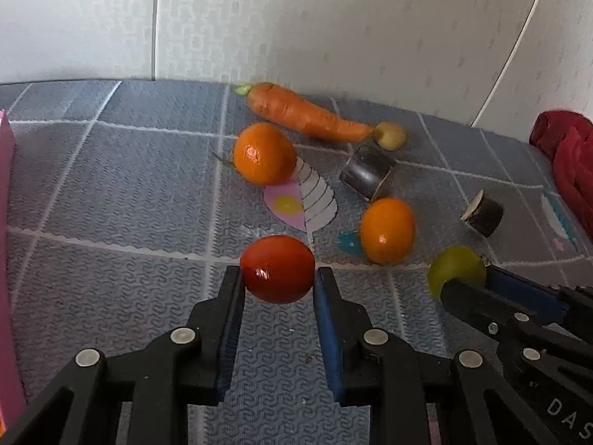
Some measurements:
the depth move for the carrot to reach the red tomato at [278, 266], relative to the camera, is closer
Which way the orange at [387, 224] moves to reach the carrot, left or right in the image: left.
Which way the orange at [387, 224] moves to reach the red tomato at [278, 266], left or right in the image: left.
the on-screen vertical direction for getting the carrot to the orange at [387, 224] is down
